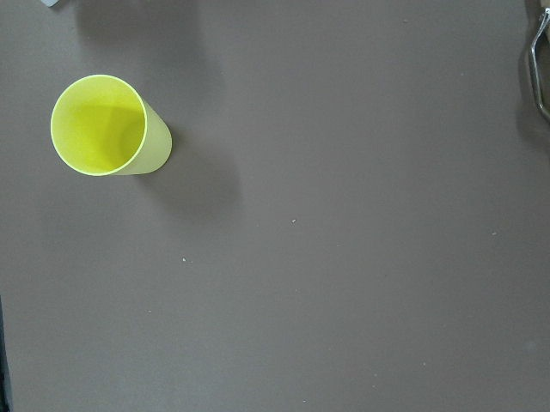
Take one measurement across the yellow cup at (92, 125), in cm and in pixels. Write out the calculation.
True size ≈ 8.8 cm
Edge pixels: (51, 125), (166, 125)
Size in pixels = 166 - 51 = 115 px
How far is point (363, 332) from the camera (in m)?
0.349
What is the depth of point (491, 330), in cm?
33.9
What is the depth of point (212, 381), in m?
0.360
